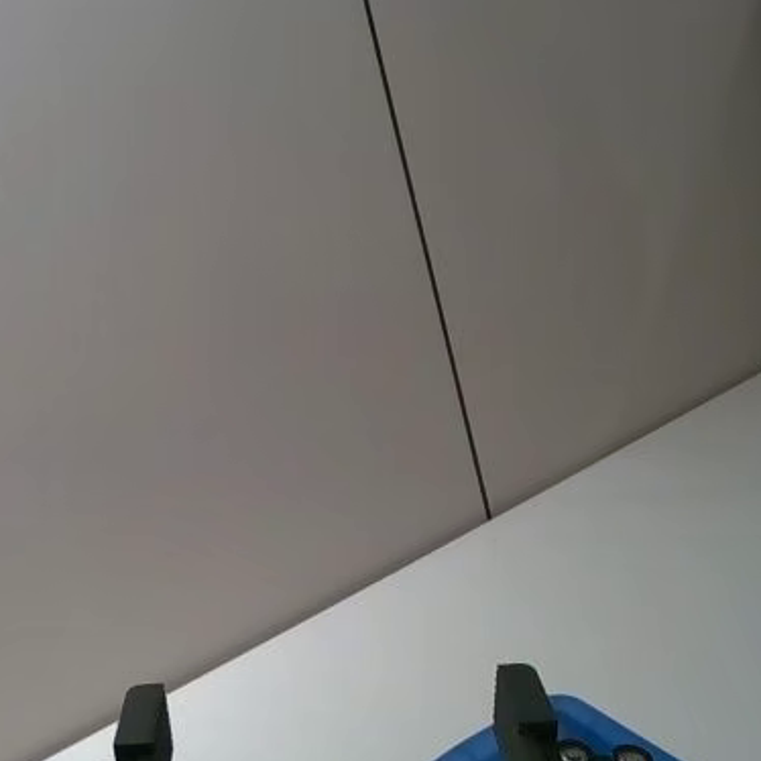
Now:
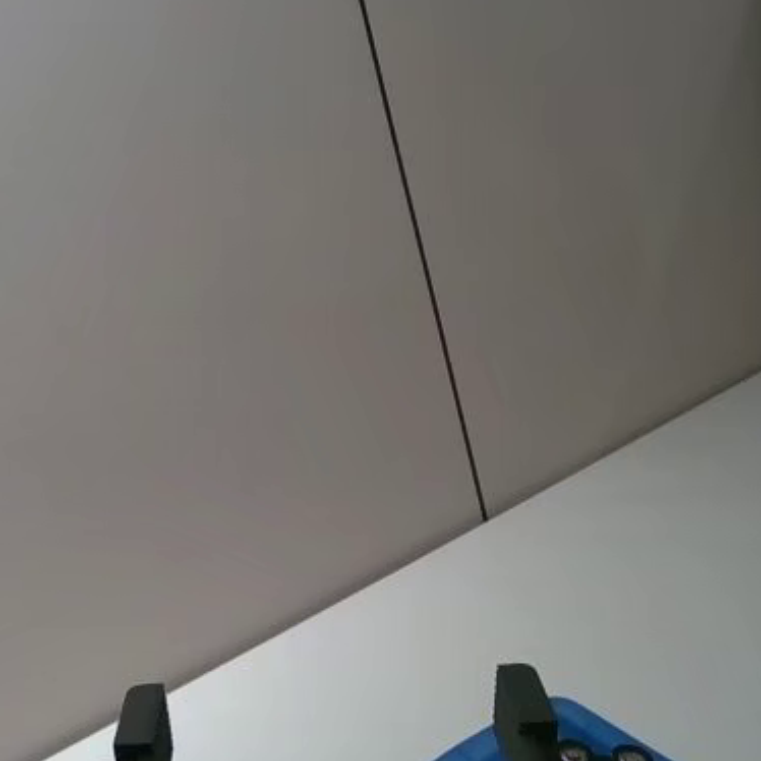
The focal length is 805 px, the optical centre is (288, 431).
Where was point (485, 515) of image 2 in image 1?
[489, 514]
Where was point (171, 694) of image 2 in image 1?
[172, 694]
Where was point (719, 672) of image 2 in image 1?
[723, 670]
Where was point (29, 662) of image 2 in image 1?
[30, 660]
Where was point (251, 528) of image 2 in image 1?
[253, 526]
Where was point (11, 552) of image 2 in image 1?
[12, 550]
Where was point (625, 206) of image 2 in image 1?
[628, 204]
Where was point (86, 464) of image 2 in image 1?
[87, 463]
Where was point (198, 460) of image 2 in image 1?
[200, 459]
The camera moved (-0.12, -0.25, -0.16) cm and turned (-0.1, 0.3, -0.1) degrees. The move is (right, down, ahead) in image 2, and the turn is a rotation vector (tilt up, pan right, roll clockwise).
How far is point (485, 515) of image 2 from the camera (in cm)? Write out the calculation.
Same point in image 1: (489, 514)
Lens distortion: small
Corrected for the turn = (489, 514) rotated by (0.1, -0.3, 0.1) degrees = (484, 513)
Parallax in y = 513 - 515 = -2 px, too small to triangulate
Depth by eye ≈ 65.2 cm
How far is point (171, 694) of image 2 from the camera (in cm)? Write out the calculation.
Same point in image 1: (172, 694)
Lens distortion: small
Corrected for the turn = (172, 694) rotated by (0.1, -0.3, 0.1) degrees = (167, 692)
Parallax in x = 167 - 171 = -4 px, too small to triangulate
Depth by eye ≈ 54.3 cm
